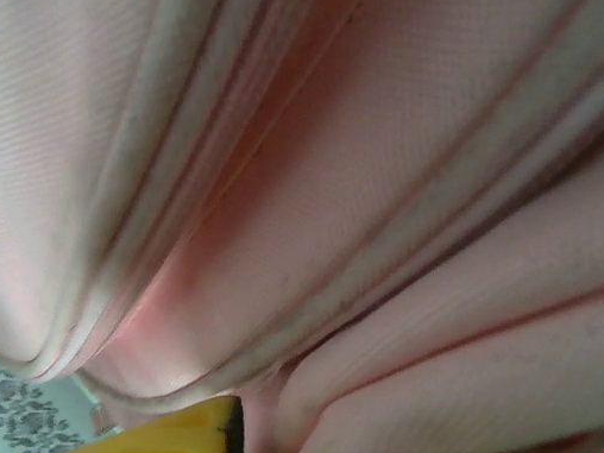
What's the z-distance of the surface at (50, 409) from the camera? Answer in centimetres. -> 64.6 centimetres
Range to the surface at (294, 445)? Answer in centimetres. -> 7.4 centimetres
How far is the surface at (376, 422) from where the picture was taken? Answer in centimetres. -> 6.0 centimetres
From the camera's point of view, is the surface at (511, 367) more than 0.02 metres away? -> yes
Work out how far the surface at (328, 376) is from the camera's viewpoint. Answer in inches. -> 2.7 inches
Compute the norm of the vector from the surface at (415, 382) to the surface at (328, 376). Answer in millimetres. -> 14 millimetres
